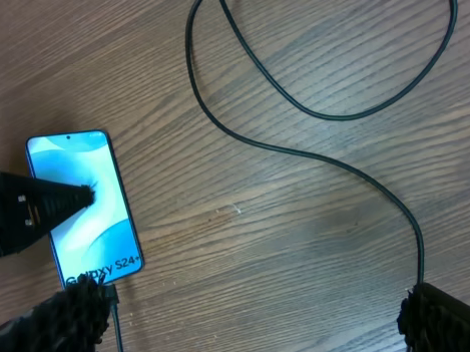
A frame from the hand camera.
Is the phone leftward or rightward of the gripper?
left
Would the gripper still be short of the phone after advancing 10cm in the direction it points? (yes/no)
yes
